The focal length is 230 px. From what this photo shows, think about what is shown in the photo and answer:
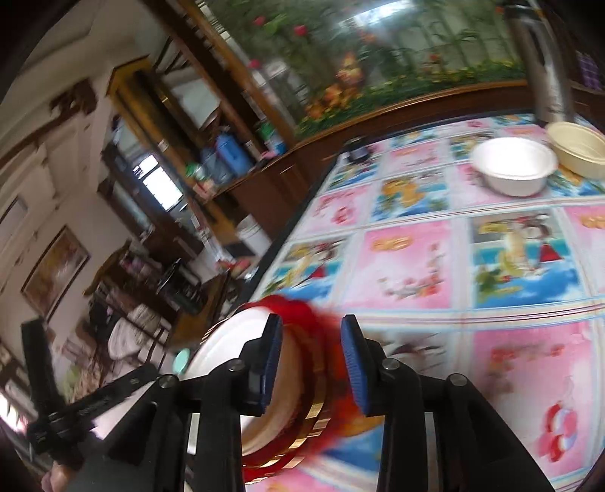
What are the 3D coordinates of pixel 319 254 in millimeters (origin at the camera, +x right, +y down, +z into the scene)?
(16, -9, 346)

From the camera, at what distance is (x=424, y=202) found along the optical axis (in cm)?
29.6

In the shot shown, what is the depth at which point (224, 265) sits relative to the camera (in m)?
2.31

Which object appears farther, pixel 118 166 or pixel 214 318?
pixel 118 166

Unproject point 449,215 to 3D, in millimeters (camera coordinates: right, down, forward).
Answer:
(178, -56, 251)

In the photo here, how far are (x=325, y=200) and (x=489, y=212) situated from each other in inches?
12.59

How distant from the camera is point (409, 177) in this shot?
36.5 cm

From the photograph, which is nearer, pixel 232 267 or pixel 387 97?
pixel 387 97

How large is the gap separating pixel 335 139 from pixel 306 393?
1366 millimetres

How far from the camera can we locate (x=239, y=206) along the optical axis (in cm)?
213.2

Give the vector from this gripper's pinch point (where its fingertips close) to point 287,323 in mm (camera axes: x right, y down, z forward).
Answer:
(-21, 23, 84)

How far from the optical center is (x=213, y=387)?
6.5 centimetres

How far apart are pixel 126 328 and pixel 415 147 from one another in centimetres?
186.3

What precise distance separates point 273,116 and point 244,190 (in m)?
0.59

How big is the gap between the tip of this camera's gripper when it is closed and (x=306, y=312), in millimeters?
80

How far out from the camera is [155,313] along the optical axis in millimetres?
1007

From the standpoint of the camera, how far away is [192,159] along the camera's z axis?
1788 millimetres

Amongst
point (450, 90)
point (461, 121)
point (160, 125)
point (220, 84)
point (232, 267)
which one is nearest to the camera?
point (461, 121)

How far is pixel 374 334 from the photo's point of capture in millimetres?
204

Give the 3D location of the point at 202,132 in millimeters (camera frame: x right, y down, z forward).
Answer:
(-1034, -1237, 1841)

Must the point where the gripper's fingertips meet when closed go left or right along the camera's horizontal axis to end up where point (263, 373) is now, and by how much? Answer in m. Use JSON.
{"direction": "left", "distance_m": 0.018}

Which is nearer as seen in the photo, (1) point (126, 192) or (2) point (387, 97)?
(2) point (387, 97)

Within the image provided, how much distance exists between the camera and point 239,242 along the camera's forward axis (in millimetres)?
2204

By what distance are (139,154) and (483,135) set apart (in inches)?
192.12

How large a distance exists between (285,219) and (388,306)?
1526mm

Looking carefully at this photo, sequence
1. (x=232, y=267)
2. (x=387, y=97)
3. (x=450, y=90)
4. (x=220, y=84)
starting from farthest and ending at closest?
(x=232, y=267) → (x=220, y=84) → (x=387, y=97) → (x=450, y=90)

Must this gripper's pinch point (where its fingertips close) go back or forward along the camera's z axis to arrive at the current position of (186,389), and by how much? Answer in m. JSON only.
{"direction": "back", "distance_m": 0.060}
